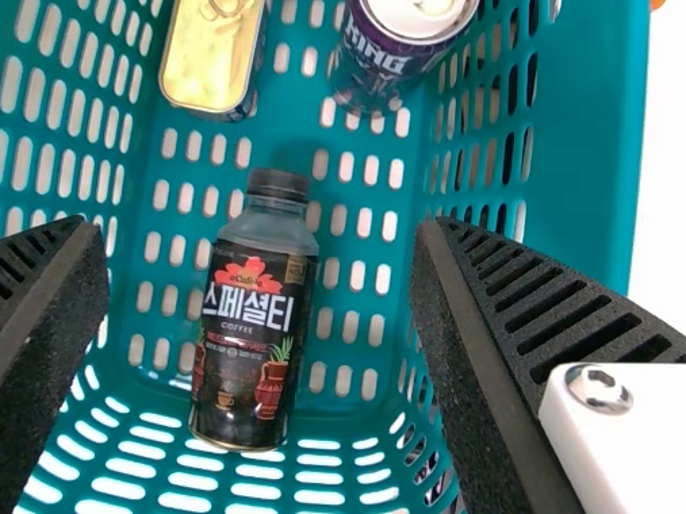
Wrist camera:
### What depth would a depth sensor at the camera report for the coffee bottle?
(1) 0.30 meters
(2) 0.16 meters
(1)

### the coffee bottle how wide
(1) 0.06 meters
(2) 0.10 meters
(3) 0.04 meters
(1)

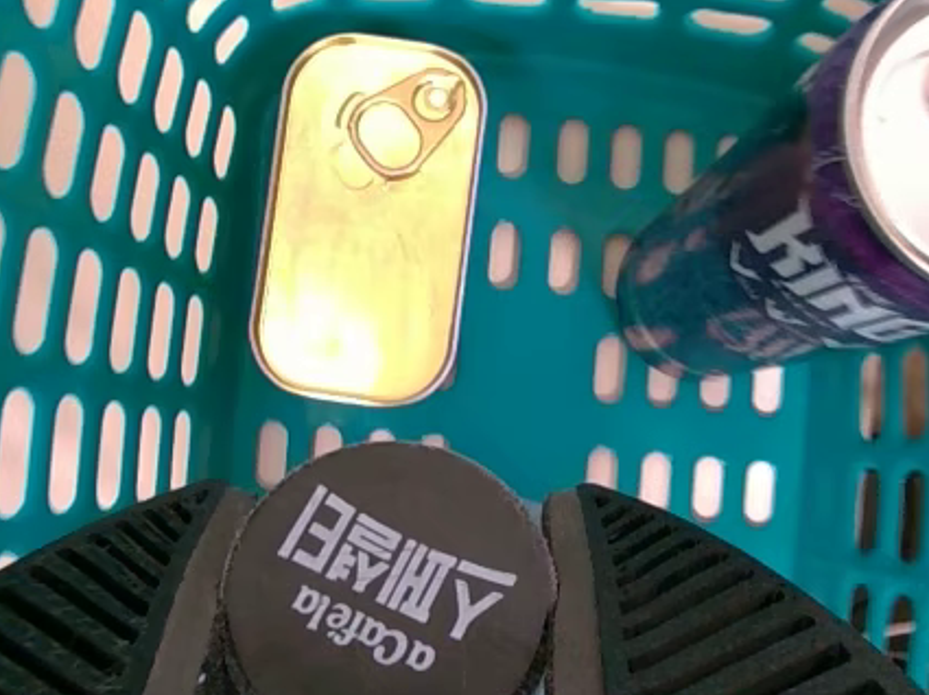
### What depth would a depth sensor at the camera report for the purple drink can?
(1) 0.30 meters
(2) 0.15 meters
(2)

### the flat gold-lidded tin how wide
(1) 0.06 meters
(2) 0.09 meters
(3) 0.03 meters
(1)

